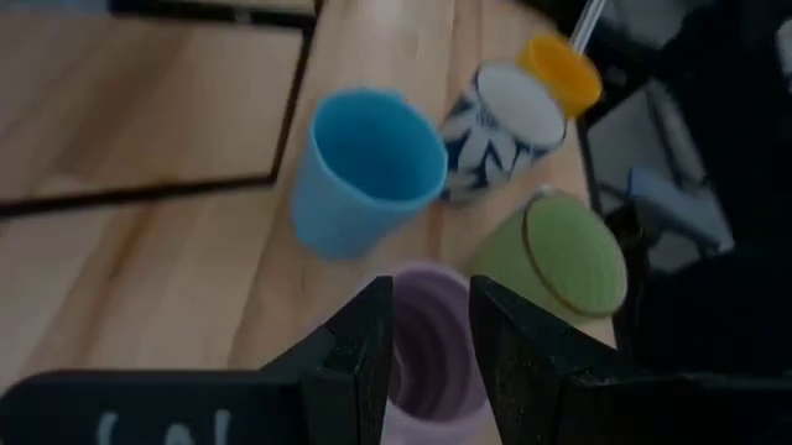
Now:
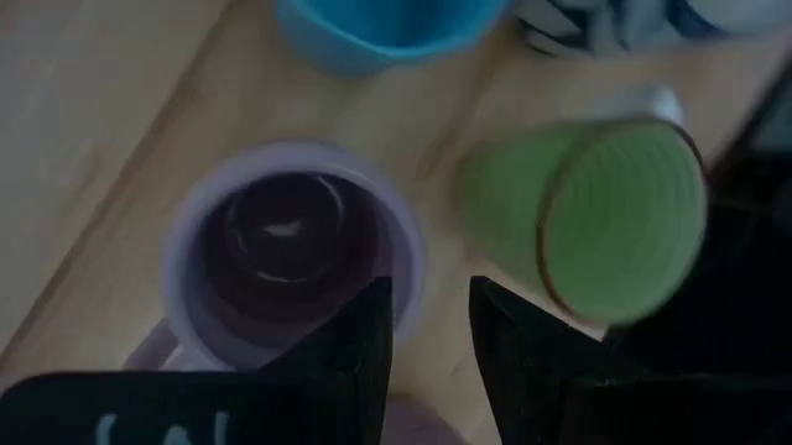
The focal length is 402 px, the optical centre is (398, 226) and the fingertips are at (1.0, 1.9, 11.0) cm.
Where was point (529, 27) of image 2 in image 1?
[448, 192]
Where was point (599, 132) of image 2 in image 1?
[527, 209]
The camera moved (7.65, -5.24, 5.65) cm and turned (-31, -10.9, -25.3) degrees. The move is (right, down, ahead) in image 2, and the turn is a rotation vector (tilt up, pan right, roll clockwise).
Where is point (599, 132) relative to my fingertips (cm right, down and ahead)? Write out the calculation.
In image 1: (527, 209)
Lens distortion: small
Without the rotation = (527, 209) rotated by (31, 10.9, 25.3) degrees = (694, 54)
Parallax in x = 694 - 599 = 95 px
Pixels from centre = 694 - 398 = 296 px
Depth = (focal length × move right - pixels from centre × move ahead) / parallax = (402 × 7.65 - 296 × 5.65) / 95 = (3075.3 - 1672.4) / 95 = 1402.9 / 95 = 14.8 cm
Right of the camera = (x - centre x) × depth / focal length = (599 - 398) × 14.8 / 402 = 7.4 cm
Down from the camera = (y - centre y) × depth / focal length = (132 - 226) × 14.8 / 402 = -3.5 cm
Offset = (right, down, depth) - fingertips = (7.4, -3.5, 14.8) - (1.0, 1.9, 11.0) = (6.4, -5.4, 3.8) cm
Between the fingers? no
